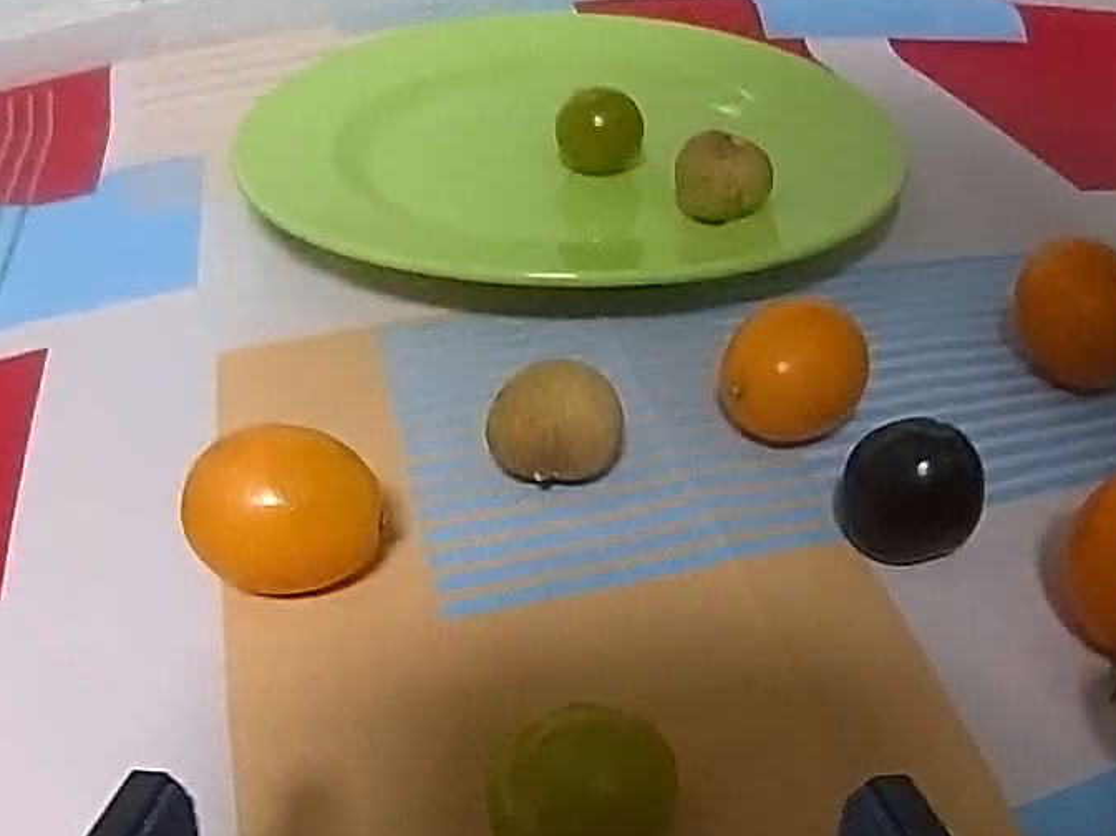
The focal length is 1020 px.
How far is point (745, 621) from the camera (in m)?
0.19
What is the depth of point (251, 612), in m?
0.19
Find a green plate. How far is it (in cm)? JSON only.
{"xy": [360, 189], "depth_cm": 30.0}
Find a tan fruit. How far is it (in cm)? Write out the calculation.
Location: (554, 422)
Edges: (483, 423), (625, 423)
Size in the image = 625 − 483 = 142 px
True size ≈ 2.9 cm
Depth = focal length × true size / size in the image = 1020 × 2.9 / 142 = 20.8 cm
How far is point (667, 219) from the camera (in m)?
0.29
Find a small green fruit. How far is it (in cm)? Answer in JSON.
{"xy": [599, 131], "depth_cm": 29.8}
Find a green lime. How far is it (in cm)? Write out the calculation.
Location: (581, 797)
Edges: (486, 792), (673, 811)
Size in the image = √((673 − 486)² + (811 − 792)²) = 188 px
True size ≈ 2.7 cm
Depth = focal length × true size / size in the image = 1020 × 2.7 / 188 = 14.6 cm
